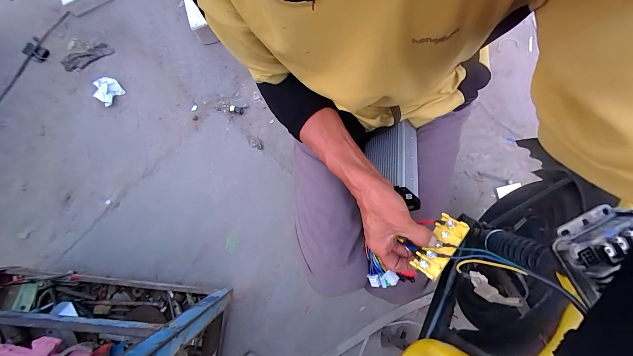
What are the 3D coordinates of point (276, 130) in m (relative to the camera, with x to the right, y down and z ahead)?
(-0.137, -0.161, 0.934)

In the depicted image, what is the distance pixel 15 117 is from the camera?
0.99 meters

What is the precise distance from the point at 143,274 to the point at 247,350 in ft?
1.31

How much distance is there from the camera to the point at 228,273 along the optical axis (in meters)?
0.85

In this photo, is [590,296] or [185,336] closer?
[590,296]

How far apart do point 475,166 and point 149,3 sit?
1.28 m

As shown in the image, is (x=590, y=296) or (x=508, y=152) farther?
(x=508, y=152)

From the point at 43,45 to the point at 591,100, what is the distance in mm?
1518

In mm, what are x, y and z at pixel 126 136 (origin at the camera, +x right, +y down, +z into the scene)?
(-658, -143, 947)

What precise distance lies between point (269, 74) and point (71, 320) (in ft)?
1.77

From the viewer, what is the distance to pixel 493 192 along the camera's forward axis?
882 mm

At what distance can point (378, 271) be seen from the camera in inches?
17.67

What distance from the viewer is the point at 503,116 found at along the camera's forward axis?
903 millimetres

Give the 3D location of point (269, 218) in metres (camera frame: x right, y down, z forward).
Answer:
(-0.156, 0.133, 0.897)

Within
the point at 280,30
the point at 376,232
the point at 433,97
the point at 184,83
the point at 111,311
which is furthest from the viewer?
the point at 184,83

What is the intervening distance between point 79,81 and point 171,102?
1.131 ft

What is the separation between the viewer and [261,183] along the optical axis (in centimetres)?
91.7

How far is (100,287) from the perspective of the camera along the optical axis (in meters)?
0.76

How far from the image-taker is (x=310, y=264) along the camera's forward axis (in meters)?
0.46

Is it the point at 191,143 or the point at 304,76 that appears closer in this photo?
the point at 304,76

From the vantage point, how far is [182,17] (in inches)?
39.50

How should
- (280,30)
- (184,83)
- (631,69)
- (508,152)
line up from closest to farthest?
(631,69) < (280,30) < (508,152) < (184,83)

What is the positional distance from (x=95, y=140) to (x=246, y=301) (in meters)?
0.77
